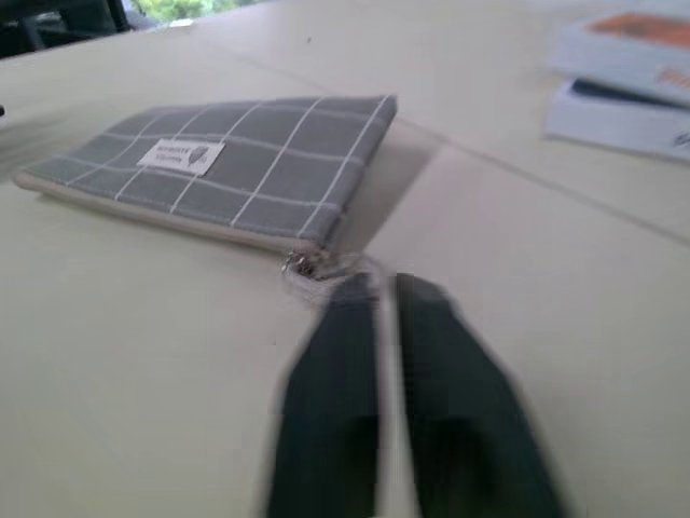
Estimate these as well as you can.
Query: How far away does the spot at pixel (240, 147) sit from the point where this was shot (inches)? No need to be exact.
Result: about 9 in
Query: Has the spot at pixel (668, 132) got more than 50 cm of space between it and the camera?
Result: no
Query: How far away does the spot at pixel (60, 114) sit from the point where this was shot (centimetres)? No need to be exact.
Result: about 36 cm
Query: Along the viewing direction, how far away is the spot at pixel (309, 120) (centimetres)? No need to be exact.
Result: about 24 cm
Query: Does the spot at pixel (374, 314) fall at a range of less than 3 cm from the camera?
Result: no
